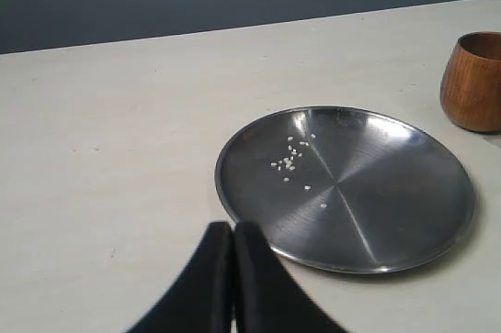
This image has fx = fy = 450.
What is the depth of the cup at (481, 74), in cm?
43.2
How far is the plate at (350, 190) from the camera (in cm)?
34.3
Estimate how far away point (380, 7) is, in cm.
99.6
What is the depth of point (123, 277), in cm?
31.4
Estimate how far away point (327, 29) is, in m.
0.652
